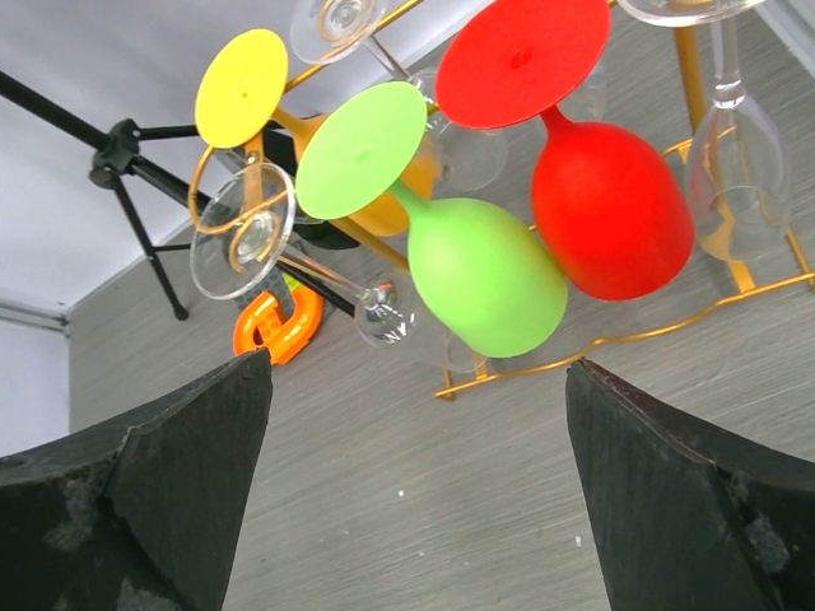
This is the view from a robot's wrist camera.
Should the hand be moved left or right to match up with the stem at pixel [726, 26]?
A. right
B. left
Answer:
A. right
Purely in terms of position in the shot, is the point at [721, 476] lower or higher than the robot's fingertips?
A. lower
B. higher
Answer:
A. lower
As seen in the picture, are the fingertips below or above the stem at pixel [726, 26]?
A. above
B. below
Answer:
B. below
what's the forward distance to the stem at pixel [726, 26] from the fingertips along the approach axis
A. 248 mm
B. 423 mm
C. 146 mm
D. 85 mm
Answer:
C. 146 mm
